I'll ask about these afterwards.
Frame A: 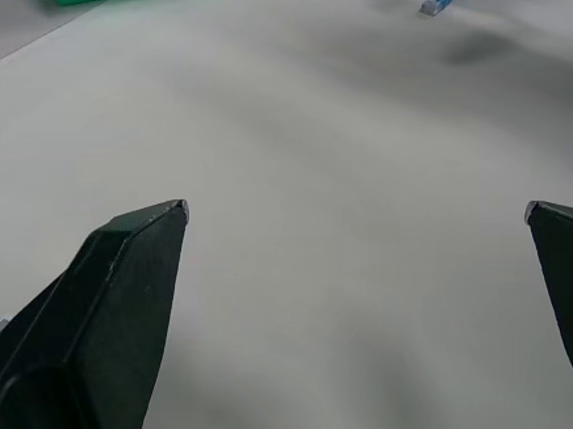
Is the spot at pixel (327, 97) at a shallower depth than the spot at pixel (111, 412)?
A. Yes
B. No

B

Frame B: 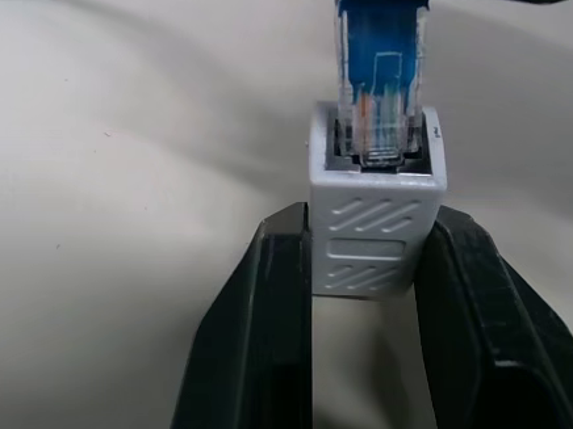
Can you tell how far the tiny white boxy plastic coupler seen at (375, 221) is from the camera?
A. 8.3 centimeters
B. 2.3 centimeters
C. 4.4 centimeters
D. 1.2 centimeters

A

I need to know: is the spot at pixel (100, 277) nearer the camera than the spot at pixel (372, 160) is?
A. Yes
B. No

B

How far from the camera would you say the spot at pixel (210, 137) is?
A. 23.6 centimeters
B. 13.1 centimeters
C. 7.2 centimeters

B

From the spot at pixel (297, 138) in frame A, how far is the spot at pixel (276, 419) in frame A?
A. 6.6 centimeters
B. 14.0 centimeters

B

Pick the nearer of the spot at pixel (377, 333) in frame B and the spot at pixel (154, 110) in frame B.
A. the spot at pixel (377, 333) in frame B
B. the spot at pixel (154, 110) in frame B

A

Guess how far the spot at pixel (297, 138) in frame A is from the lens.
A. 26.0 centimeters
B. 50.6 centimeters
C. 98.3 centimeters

A

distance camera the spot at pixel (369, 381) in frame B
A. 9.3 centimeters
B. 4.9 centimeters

A

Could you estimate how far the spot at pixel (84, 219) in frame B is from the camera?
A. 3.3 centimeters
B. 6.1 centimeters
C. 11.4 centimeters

C

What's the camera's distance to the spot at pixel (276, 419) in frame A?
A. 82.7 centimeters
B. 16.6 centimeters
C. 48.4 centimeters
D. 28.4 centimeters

B

